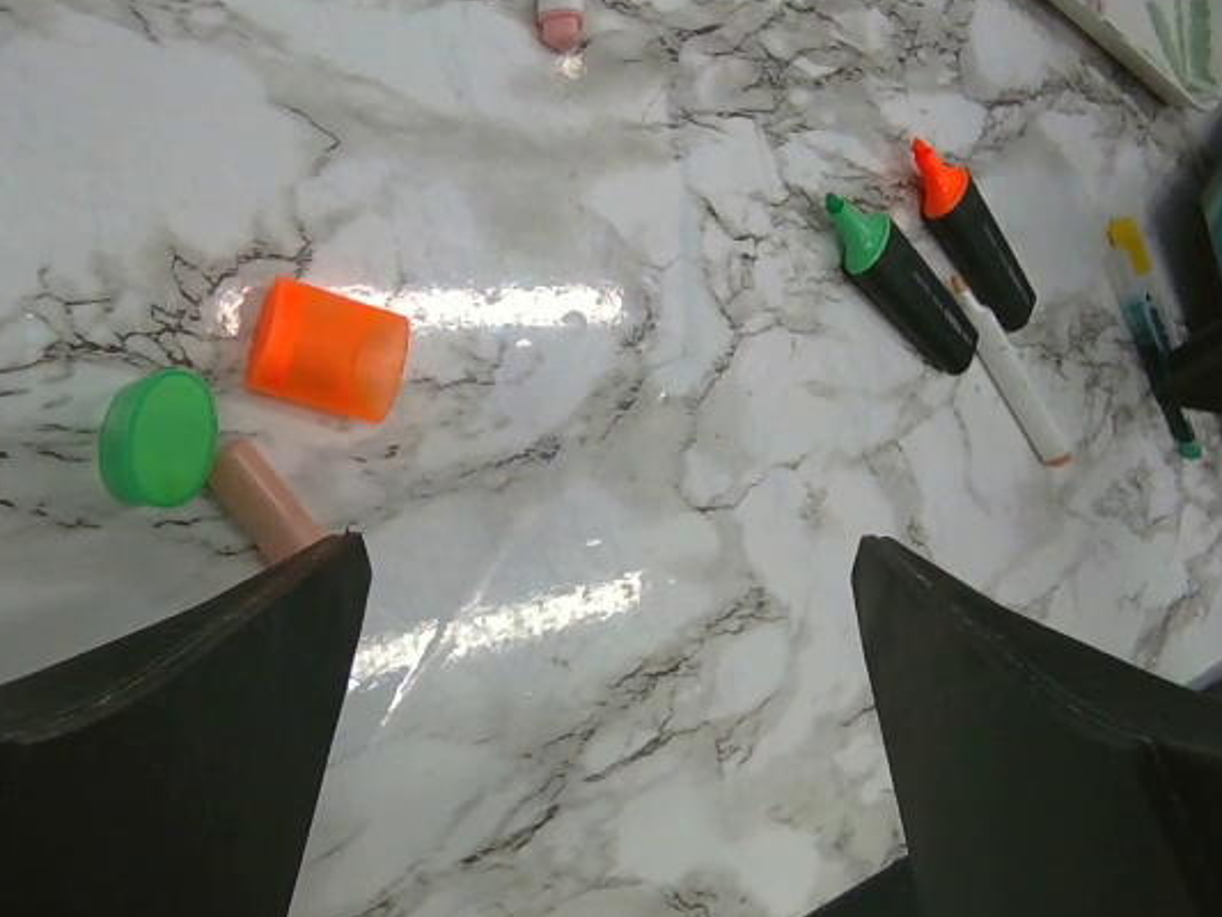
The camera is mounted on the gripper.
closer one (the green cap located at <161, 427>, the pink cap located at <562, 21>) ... green cap
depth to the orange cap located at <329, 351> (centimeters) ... 19.8
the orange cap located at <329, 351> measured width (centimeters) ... 3.2
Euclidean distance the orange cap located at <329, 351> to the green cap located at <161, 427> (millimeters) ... 43
